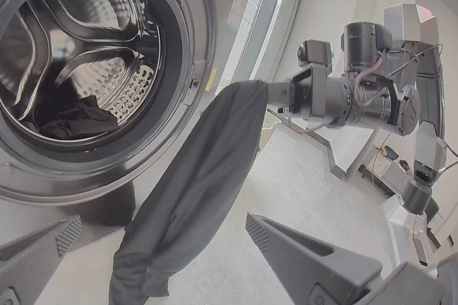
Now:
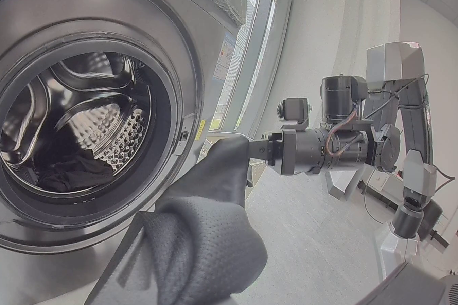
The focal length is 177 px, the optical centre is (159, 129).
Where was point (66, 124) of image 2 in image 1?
[68, 78]
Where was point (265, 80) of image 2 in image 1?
[274, 52]
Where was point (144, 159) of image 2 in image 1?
[152, 106]
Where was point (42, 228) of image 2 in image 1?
[40, 174]
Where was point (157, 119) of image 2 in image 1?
[166, 62]
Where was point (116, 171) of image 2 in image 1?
[121, 122]
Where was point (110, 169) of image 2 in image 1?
[114, 119]
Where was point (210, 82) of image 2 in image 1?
[223, 28]
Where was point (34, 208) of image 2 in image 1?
[31, 150]
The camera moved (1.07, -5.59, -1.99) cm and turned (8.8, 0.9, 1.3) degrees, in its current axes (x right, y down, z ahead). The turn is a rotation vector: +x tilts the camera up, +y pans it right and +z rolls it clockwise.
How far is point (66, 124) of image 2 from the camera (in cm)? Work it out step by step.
Match in image 1: (68, 78)
Lens distortion: too large to triangulate
Depth: about 48.4 cm
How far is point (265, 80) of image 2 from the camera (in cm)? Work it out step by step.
Match in image 1: (274, 52)
Lens distortion: too large to triangulate
Depth: about 188.6 cm
